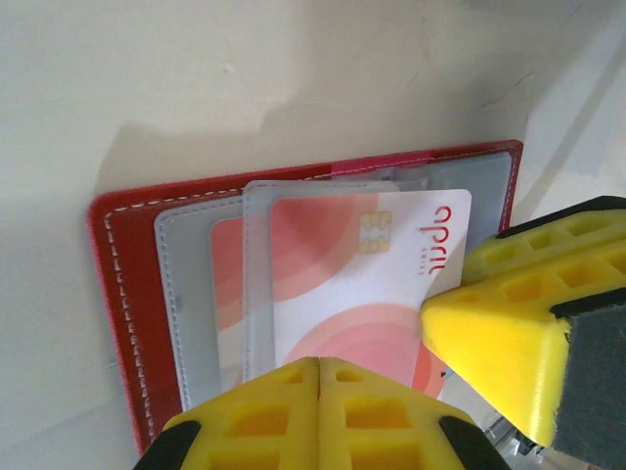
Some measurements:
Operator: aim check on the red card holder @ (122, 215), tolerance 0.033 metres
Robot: no
